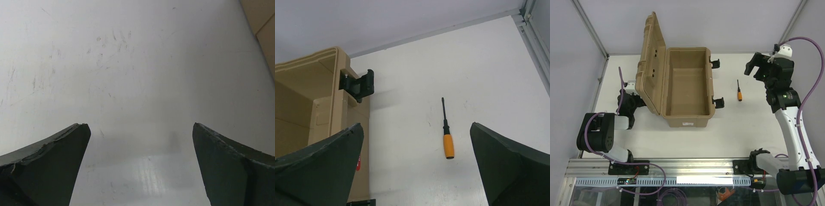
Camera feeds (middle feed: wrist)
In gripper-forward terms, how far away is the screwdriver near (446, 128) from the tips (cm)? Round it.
16 cm
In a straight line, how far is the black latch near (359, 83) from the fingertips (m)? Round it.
0.30 m
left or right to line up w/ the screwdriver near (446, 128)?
right
